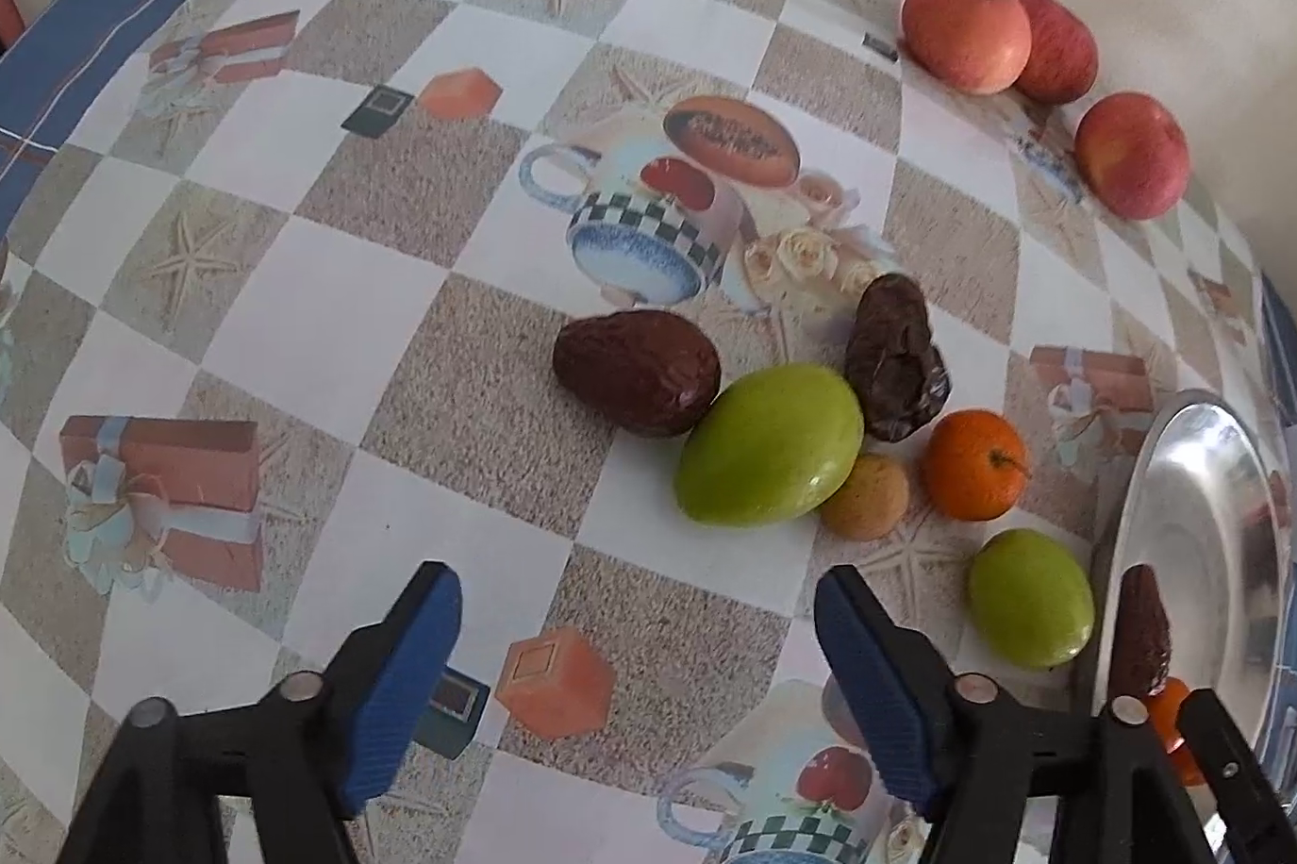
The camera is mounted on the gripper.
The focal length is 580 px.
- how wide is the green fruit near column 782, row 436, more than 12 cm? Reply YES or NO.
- NO
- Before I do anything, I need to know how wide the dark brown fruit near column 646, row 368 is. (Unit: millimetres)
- The dark brown fruit near column 646, row 368 is approximately 44 mm in width.
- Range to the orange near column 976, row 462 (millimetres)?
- The distance between the lens and the orange near column 976, row 462 is 154 mm.
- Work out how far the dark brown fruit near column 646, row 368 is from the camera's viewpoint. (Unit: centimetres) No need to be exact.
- From where the picture was taken, the dark brown fruit near column 646, row 368 is about 15 cm away.
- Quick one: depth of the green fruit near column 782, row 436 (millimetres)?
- Measured from the camera, the green fruit near column 782, row 436 is 140 mm away.
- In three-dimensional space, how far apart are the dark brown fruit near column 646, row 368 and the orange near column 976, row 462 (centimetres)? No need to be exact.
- A straight line from the dark brown fruit near column 646, row 368 to the orange near column 976, row 462 would be 11 cm long.
